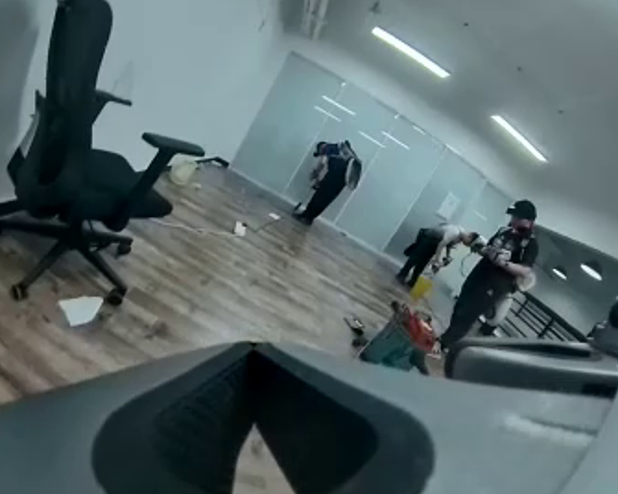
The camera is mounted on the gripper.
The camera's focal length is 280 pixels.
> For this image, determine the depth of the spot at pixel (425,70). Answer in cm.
420.0cm
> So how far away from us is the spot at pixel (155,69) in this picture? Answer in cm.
140.6cm
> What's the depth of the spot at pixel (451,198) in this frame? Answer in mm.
4979mm
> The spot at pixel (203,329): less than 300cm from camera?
Yes
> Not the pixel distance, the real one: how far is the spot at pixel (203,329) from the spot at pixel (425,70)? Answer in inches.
204.1in
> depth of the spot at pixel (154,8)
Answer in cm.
101.8cm
